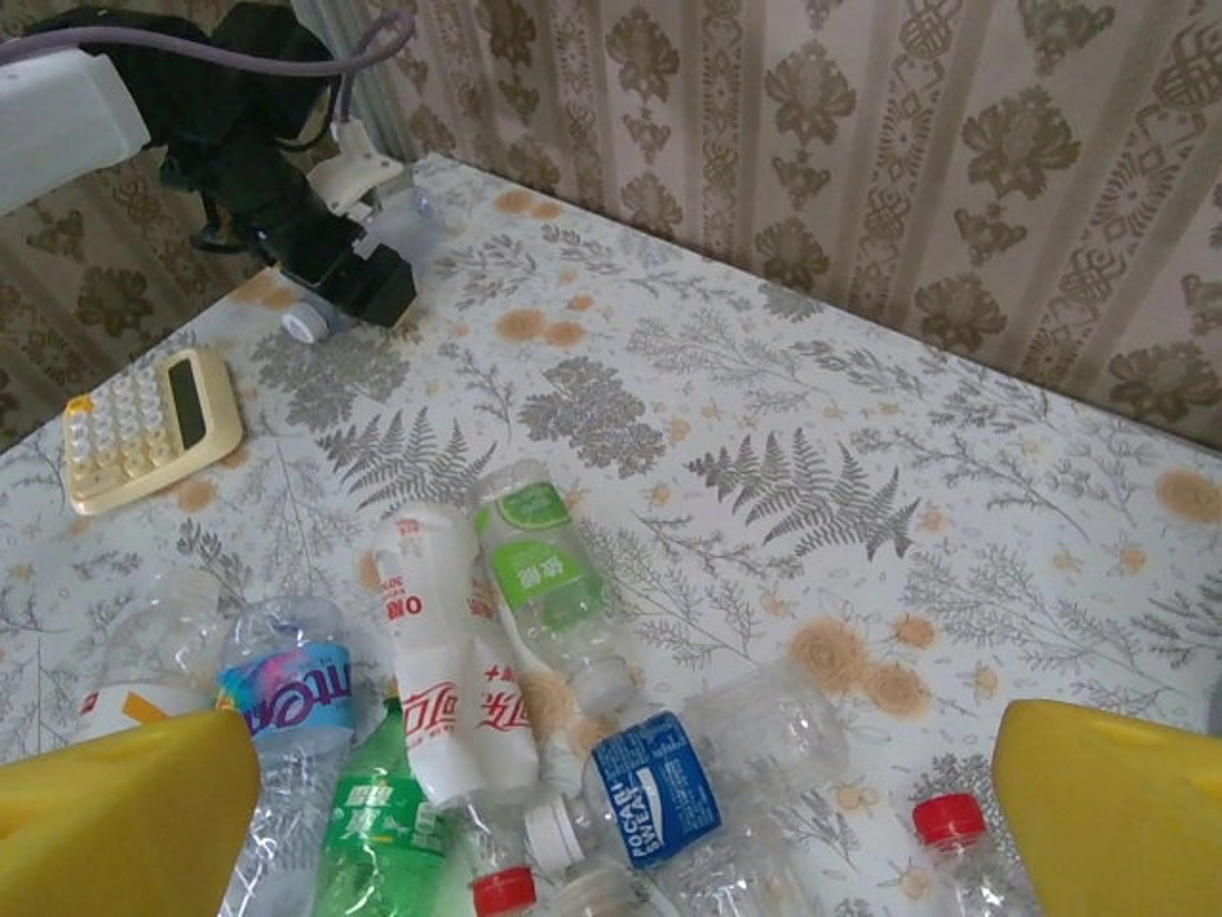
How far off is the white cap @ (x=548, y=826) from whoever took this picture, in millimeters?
357 millimeters

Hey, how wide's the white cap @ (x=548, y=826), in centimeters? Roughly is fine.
2 centimeters

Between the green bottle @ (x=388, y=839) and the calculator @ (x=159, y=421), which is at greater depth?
the calculator

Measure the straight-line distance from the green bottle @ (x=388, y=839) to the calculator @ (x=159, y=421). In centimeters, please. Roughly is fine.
40 centimeters

